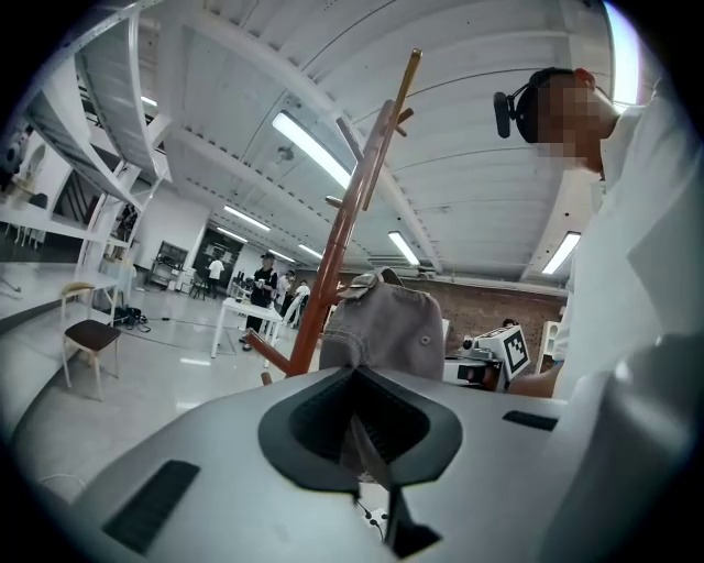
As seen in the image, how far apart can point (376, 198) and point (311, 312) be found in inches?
101.93

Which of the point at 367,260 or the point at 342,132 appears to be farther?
the point at 367,260

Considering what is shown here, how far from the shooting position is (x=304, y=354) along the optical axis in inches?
9.05

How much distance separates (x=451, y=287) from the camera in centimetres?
364.5

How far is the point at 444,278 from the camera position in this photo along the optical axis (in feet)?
11.88

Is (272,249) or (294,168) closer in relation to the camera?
(294,168)

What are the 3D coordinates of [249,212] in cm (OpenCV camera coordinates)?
(-283.0, -192.1, 394.9)

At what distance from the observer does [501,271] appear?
300.2 cm

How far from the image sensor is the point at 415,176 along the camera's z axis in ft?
5.87

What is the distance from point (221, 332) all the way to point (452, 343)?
4708mm

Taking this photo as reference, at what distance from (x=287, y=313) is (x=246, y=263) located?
2173 mm

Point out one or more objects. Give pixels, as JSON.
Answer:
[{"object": "grey cap", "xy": [385, 329]}]

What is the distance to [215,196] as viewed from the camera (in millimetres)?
3217

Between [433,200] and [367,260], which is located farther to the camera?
[367,260]

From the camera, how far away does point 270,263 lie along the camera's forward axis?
257.4 cm

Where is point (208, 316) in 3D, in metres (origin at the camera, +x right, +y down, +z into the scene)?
(-3.199, 0.756, 2.985)

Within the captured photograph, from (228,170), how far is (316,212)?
195.6 cm

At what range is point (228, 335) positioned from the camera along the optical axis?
2.54 metres
